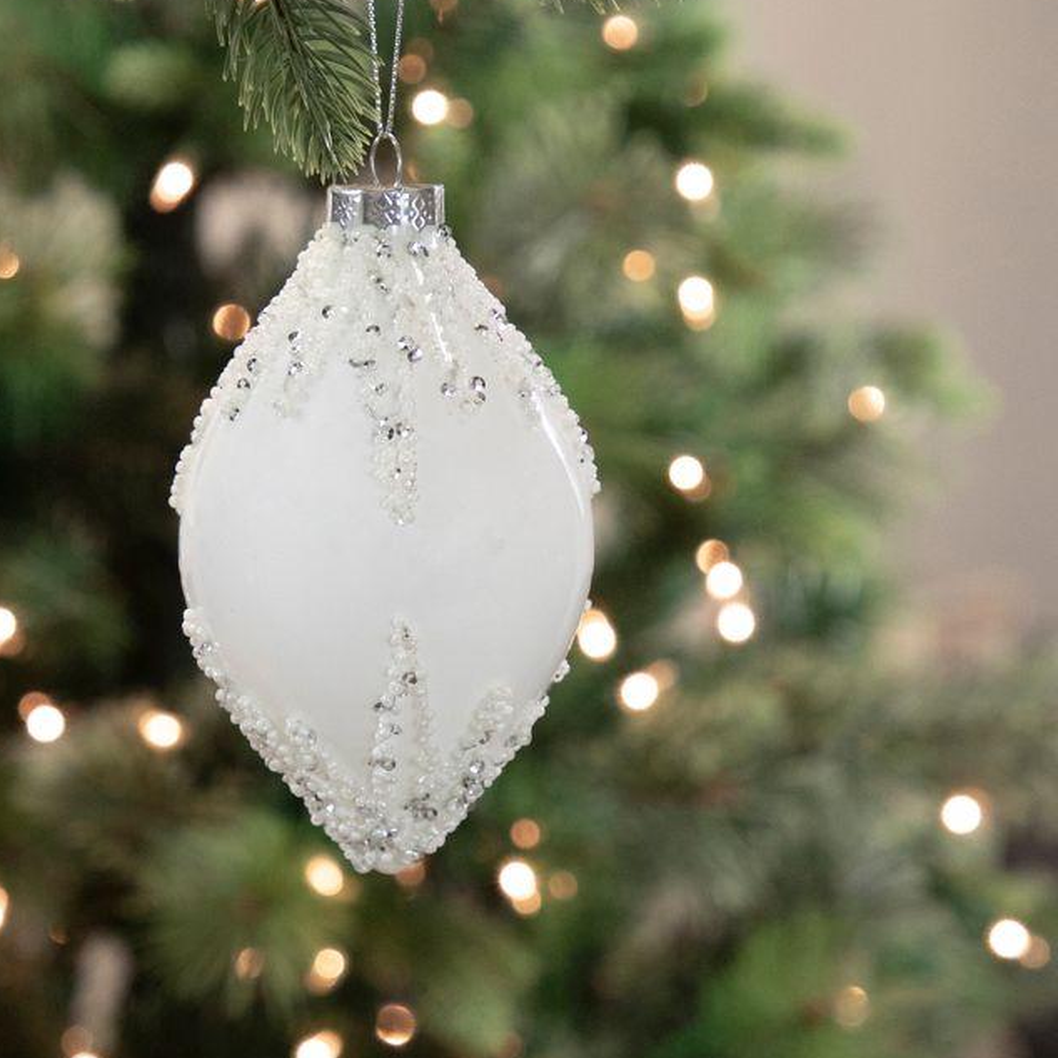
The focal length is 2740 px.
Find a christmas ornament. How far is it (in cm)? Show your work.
Location: (386, 526)
Edge pixels: (372, 39), (386, 866)
Size in pixels = √((386 - 372)² + (866 - 39)²) = 827 px
True size ≈ 16.3 cm
Depth = focal length × true size / size in pixels = 2740 × 16.3 / 827 = 54.0 cm
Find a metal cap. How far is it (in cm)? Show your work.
Location: (387, 207)
Edge pixels: (326, 207), (444, 206)
Size in pixels = √((444 - 326)² + (207 - 206)²) = 118 px
True size ≈ 2.3 cm
Depth = focal length × true size / size in pixels = 2740 × 2.3 / 118 = 53.4 cm
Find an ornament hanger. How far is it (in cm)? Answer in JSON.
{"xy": [392, 69], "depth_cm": 51.8}
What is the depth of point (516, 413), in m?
0.541
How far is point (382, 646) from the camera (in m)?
0.531
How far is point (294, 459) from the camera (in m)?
0.533
